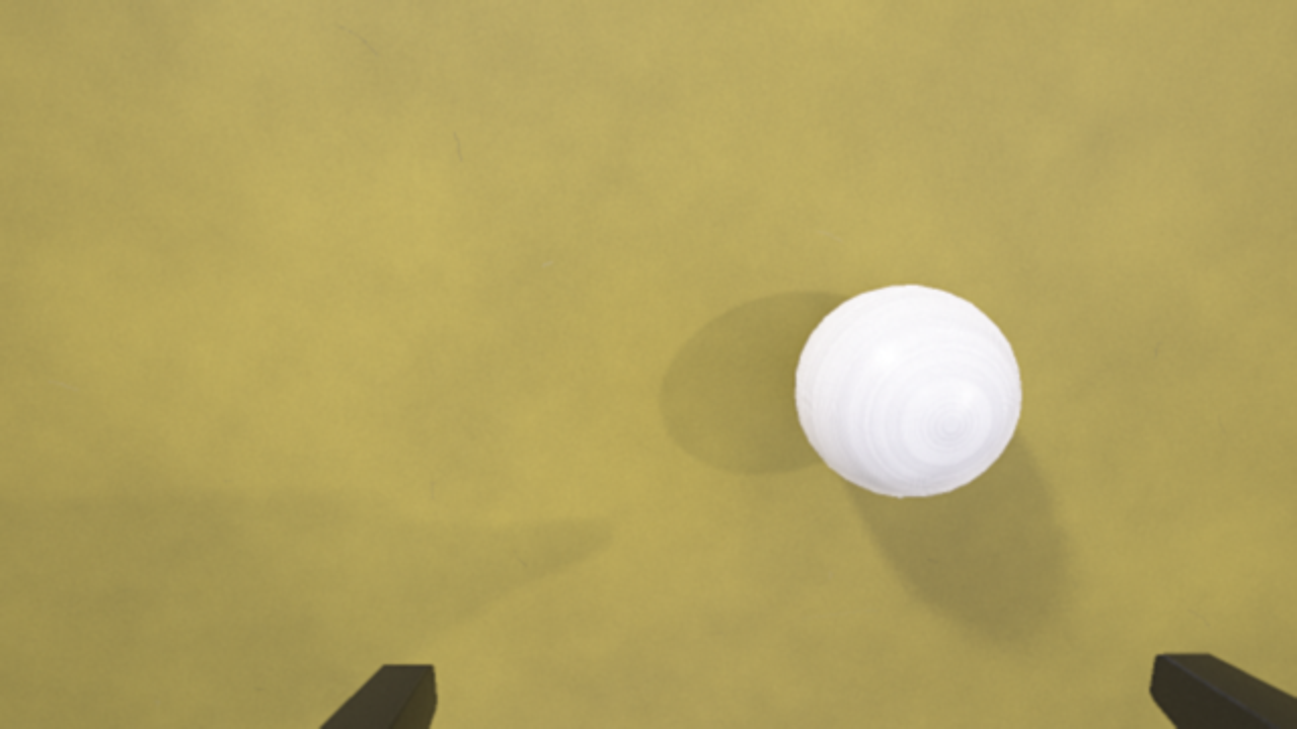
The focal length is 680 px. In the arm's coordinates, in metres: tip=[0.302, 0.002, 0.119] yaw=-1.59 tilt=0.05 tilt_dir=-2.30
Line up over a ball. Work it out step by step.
Ball: at (908, 391)
Spot straight below the gripper: (712, 449)
Error right in the picture ≈ 0.033 m
Error up in the picture ≈ 0.030 m
Picture right, in the arm's axes = (cos(yaw), sin(yaw)) = (cos(-1.59), sin(-1.59)) = (-0.019, -1.000)
Picture up, in the arm's axes = (-sin(yaw), cos(yaw)) = (1.000, -0.019)
Move = error right × picture right + error up × picture up = 0.033 × (-0.019, -1.000) + 0.030 × (1.000, -0.019) = (0.029, -0.034) m
Goal = tip + move = (0.302, 0.002) + (0.029, -0.034) = (0.331, -0.032) m
Distance to move = √(0.029² + (-0.034)²) = 0.045 m
Lined up to begin with (within 0.02 m)? 0.045 ≥ 0.02, so no
